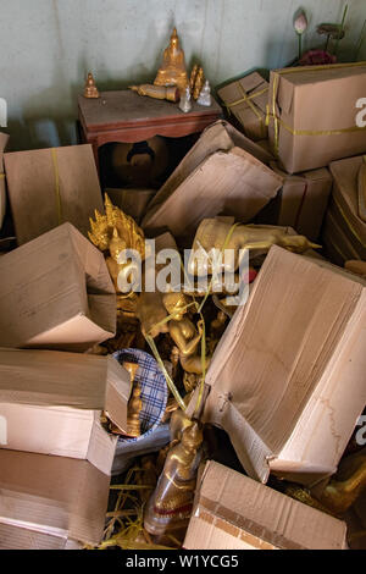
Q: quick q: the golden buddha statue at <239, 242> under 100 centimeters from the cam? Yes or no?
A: no
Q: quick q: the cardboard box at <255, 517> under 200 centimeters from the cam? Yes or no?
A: yes
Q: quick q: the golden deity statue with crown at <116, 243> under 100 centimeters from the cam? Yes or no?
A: no
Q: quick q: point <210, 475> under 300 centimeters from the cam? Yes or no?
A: yes
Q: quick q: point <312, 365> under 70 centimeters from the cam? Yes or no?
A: no
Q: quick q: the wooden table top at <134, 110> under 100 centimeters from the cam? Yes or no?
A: no
